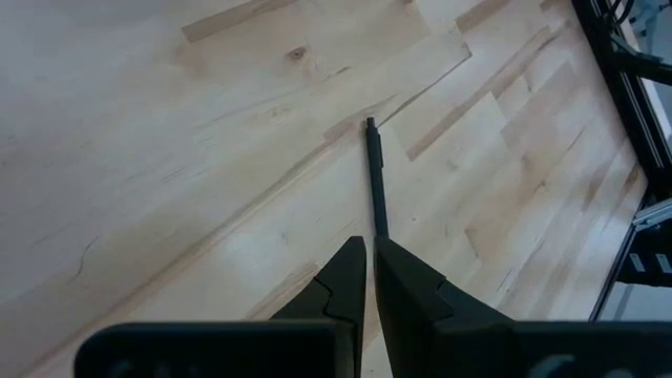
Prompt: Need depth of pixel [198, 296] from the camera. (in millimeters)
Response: 207

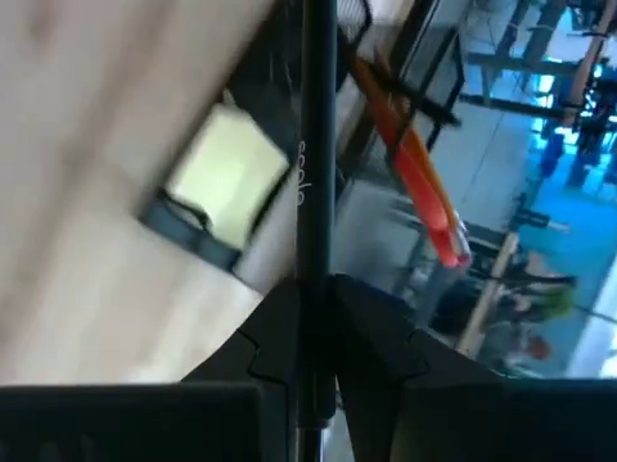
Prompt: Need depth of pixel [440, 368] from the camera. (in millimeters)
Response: 62

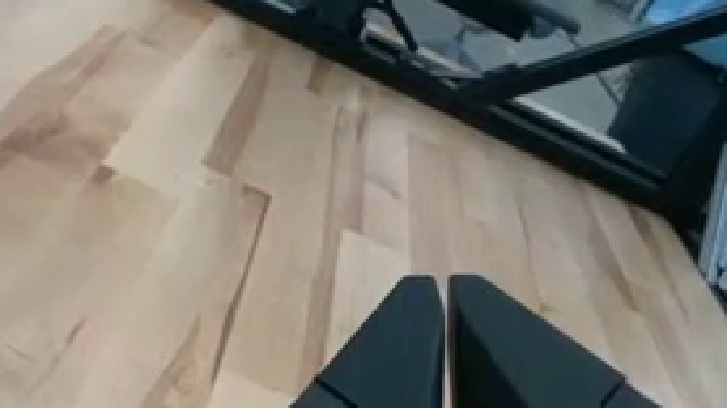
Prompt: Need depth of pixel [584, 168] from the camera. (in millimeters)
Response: 712

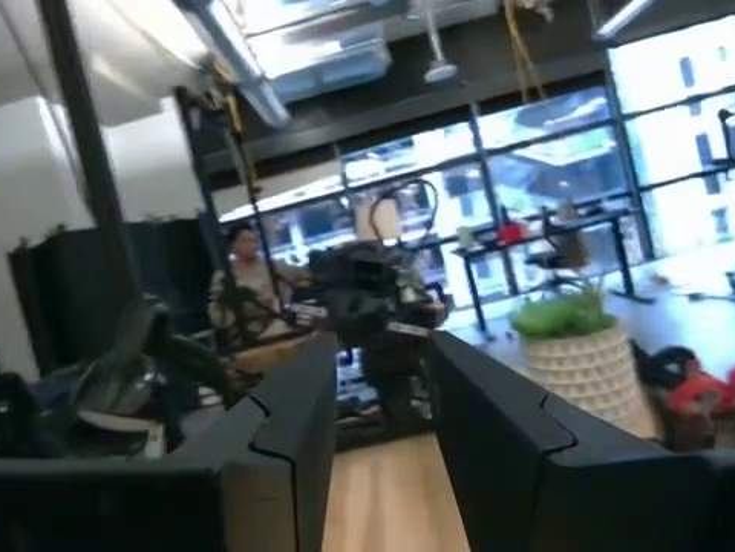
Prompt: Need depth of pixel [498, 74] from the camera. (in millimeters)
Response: 4599

